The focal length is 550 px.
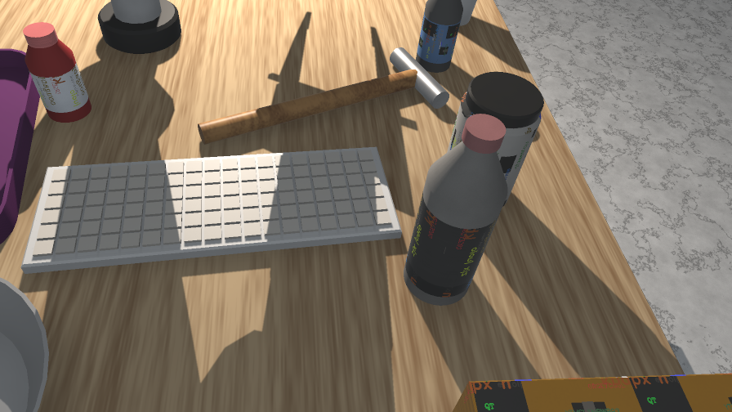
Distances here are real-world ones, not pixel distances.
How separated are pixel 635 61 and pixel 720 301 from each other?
112.9 cm

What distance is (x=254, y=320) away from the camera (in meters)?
0.50

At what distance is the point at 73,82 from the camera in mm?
619

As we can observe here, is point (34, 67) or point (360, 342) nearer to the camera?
point (360, 342)

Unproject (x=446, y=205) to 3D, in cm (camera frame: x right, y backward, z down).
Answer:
(6.3, -42.7, 0.0)

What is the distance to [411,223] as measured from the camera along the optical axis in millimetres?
590

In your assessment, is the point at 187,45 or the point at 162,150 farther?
the point at 187,45

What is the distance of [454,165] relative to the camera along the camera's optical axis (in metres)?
0.42

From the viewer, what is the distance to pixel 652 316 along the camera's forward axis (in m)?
0.54

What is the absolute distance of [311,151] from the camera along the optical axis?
63.0cm

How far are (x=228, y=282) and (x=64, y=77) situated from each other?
0.31 meters

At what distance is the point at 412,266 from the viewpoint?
0.51 meters

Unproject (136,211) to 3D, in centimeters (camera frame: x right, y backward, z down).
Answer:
(-22.8, -54.5, 0.5)

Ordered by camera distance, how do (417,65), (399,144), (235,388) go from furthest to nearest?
(417,65) > (399,144) > (235,388)

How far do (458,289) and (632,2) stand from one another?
2538 mm

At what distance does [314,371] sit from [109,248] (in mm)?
226

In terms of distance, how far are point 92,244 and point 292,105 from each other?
27.6cm

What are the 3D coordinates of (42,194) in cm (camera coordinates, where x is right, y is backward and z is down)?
(-32.6, -55.2, -1.2)

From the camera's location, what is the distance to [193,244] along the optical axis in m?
0.53

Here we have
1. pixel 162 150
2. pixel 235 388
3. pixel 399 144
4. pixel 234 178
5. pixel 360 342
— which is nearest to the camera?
pixel 235 388

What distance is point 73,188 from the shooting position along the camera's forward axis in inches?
21.93

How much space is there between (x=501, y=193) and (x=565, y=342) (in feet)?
0.58
